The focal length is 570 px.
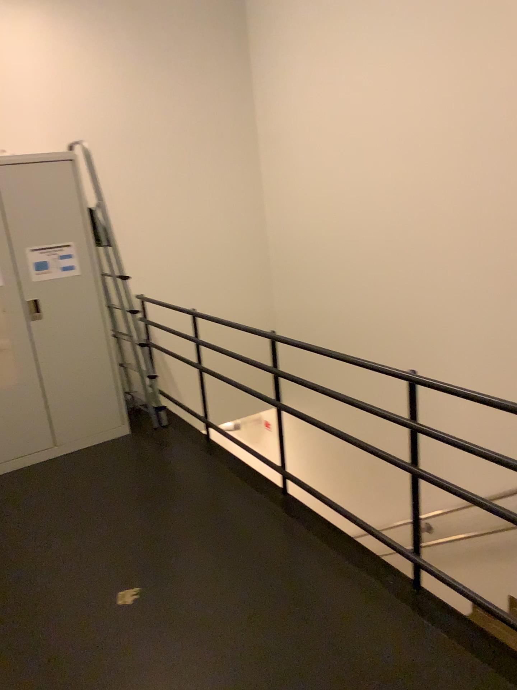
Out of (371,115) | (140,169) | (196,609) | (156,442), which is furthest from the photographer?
(140,169)

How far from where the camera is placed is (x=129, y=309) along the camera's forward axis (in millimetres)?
3916

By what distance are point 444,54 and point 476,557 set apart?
2.99 metres

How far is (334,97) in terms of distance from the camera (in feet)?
12.6

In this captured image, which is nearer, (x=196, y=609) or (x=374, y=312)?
(x=196, y=609)

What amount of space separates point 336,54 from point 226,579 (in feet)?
10.7

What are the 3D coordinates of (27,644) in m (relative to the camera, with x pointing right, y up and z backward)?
(-0.87, -1.15, -2.15)

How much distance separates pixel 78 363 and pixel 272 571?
203cm

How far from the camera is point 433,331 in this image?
3512mm

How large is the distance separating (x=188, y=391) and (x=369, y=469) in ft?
5.00

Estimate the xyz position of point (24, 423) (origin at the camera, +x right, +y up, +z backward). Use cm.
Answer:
(-150, -55, -366)

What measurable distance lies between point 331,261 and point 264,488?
1852 mm

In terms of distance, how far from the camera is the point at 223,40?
449 cm

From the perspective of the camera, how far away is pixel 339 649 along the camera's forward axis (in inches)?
77.2

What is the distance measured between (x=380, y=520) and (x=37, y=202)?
3.12 metres

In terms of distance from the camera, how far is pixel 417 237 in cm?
347

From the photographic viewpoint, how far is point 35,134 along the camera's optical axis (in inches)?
154

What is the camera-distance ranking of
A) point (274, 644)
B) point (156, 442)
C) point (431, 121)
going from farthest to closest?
point (156, 442), point (431, 121), point (274, 644)

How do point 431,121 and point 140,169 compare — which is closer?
point 431,121

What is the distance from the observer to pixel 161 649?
2.05 meters

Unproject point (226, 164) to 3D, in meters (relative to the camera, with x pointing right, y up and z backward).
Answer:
(-0.26, 1.42, -4.69)

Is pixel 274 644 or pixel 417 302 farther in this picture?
pixel 417 302

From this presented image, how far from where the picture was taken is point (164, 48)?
14.0 feet
